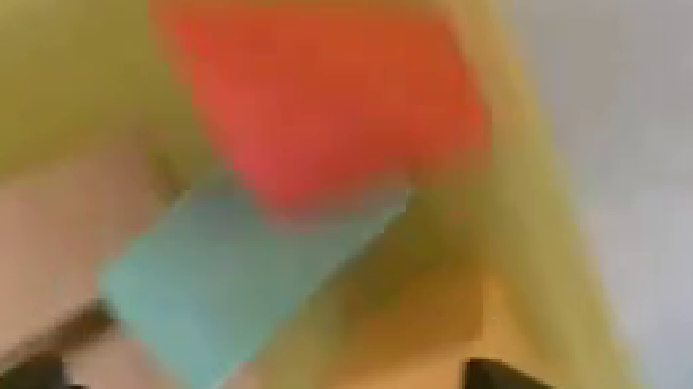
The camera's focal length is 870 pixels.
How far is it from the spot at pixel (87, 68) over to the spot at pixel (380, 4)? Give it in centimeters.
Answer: Around 6.2 centimeters.
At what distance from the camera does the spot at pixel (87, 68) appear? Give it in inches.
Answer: Around 7.1 inches.
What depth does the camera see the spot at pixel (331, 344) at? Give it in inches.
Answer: Around 7.1 inches.
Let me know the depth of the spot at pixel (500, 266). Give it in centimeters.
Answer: Around 17.6 centimeters.
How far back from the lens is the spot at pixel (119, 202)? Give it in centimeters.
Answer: Around 16.9 centimeters.
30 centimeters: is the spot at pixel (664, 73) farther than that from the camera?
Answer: No.
